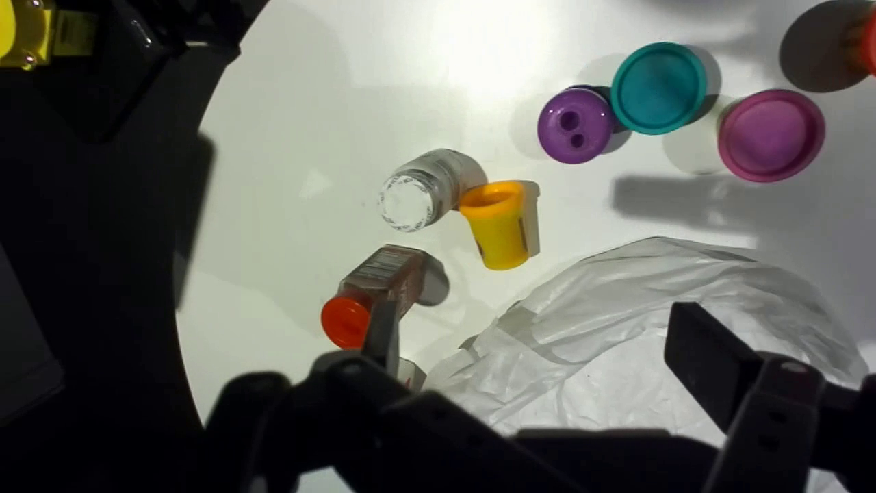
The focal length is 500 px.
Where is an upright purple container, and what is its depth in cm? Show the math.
Pixel: (577, 126)
Opposite edges: (538, 141), (611, 111)
Apparent size = sqrt((611 - 538)^2 + (141 - 111)^2) = 79 px
Real size: about 4.6 cm
Depth = focal length * real size / apparent size = 500 * 4.6 / 79 = 29.1 cm
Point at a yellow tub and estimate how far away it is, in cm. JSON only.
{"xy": [501, 229], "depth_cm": 35.8}
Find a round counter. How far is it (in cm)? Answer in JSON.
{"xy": [287, 246], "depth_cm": 48.6}
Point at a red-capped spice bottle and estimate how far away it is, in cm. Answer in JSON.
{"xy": [383, 278], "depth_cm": 37.2}
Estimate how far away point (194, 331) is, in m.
0.57
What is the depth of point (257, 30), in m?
0.41
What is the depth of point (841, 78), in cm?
30.3
